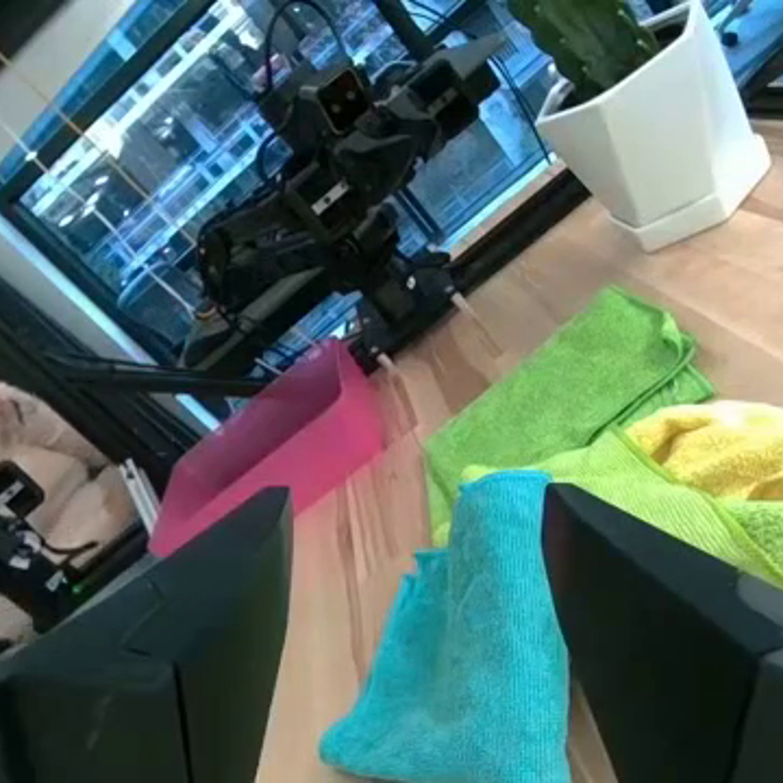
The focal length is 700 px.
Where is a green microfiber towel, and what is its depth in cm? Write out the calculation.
Pixel: (610, 370)
Endpoints: (426, 471), (679, 330)
Apparent size = sqrt((679 - 426)^2 + (471 - 330)^2) = 290 px
True size ≈ 20.4 cm
Depth = focal length * true size / apparent size = 700 * 20.4 / 290 = 49.2 cm
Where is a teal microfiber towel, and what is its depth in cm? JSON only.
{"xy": [460, 716], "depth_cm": 33.0}
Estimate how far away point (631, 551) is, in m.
0.079
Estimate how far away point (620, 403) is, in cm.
43.6
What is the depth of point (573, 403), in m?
0.468
